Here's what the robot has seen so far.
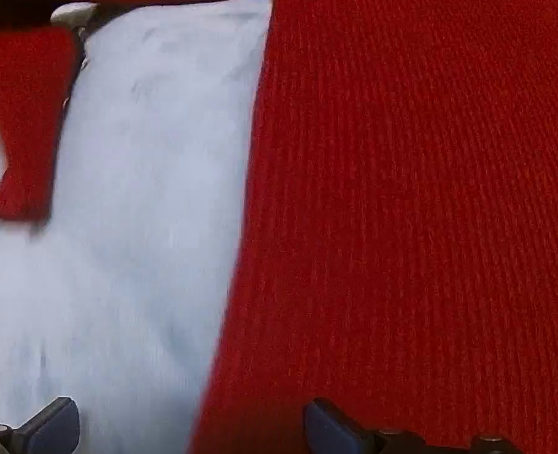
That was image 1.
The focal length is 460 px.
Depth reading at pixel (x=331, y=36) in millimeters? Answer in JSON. {"answer_mm": 254}
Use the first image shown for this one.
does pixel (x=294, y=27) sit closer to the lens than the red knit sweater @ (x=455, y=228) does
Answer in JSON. {"answer": false}
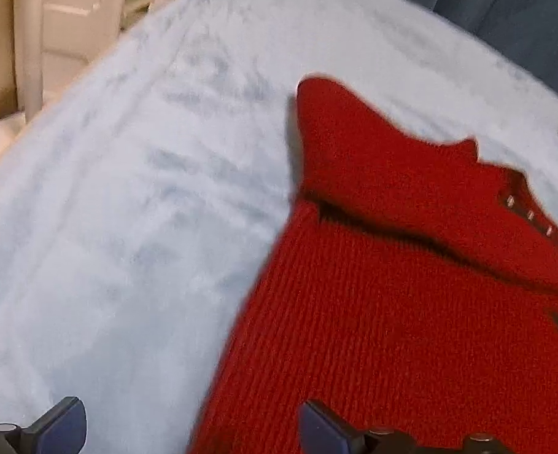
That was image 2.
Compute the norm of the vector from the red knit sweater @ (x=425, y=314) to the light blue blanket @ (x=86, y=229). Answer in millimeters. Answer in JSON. {"answer_mm": 245}
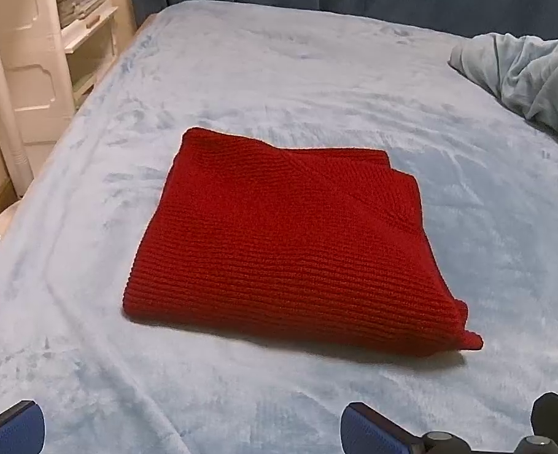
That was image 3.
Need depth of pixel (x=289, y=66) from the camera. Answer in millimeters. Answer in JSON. {"answer_mm": 952}
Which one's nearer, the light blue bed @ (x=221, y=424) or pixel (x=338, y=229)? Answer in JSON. {"answer": "light blue bed @ (x=221, y=424)"}
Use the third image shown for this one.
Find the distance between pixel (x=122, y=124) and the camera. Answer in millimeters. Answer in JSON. {"answer_mm": 678}
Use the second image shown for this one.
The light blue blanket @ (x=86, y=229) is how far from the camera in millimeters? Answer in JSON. {"answer_mm": 282}
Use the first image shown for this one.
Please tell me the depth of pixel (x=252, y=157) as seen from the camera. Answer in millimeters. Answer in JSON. {"answer_mm": 215}
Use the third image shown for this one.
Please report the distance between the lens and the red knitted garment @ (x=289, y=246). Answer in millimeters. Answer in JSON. {"answer_mm": 403}
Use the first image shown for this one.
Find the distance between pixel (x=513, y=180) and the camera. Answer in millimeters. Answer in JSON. {"answer_mm": 188}
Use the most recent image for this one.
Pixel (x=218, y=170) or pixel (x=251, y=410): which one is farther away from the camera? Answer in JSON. {"answer": "pixel (x=218, y=170)"}
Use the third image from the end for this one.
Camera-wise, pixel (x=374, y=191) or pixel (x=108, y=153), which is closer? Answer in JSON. {"answer": "pixel (x=374, y=191)"}
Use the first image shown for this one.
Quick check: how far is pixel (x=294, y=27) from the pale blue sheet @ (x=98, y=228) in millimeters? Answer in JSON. {"answer_mm": 167}
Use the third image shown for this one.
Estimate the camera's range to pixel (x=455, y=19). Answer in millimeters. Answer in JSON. {"answer_mm": 1344}
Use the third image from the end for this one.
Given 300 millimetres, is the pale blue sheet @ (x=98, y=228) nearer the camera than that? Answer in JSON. {"answer": true}
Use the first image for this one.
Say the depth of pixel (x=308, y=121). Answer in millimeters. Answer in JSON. {"answer_mm": 220}
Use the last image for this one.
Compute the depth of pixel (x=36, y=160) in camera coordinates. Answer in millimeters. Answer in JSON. {"answer_mm": 1125}
